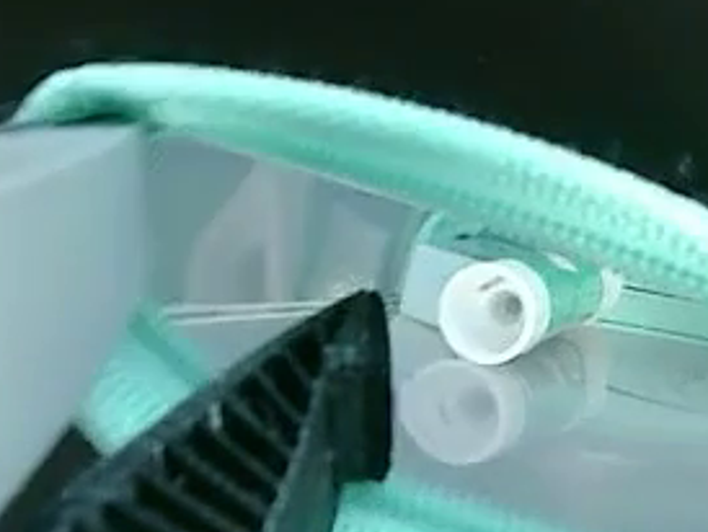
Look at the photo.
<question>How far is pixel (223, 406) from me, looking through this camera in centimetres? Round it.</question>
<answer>11</answer>
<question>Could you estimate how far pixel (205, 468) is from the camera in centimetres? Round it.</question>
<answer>11</answer>
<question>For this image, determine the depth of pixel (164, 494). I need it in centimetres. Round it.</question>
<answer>10</answer>
